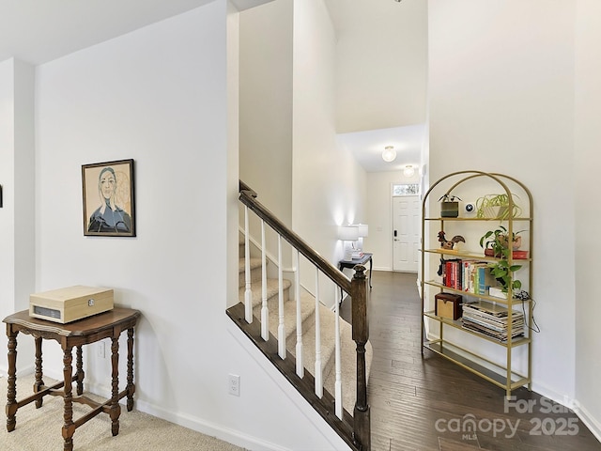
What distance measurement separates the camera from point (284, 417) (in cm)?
152

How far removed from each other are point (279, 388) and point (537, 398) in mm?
2042

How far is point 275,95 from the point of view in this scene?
266 centimetres

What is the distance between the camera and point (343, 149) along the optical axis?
15.7 feet

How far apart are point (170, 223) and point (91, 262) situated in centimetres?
82

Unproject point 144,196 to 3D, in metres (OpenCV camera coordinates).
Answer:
(-1.06, -0.19, 1.88)

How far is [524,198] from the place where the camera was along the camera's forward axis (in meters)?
2.27

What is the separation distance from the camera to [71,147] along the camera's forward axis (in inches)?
84.2

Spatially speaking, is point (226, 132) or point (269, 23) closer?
point (226, 132)

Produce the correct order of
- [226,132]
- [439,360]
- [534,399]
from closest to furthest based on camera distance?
[226,132], [534,399], [439,360]

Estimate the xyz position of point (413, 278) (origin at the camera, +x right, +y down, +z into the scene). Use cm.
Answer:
(257, 120, 631)

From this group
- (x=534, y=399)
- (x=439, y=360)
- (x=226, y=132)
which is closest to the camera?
(x=226, y=132)

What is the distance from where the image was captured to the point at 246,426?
1609 millimetres

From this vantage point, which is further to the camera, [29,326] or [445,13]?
[445,13]

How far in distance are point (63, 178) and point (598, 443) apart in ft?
13.3

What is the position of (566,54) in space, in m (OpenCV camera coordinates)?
(1.97, -1.27, 2.05)

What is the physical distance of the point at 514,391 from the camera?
7.22 feet

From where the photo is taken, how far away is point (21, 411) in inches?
75.0

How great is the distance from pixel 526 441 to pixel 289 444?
4.77 feet

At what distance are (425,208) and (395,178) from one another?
4.27m

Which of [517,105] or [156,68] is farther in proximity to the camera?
[517,105]

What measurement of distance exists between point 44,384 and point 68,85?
2.31 meters

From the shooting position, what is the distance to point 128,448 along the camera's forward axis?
159cm
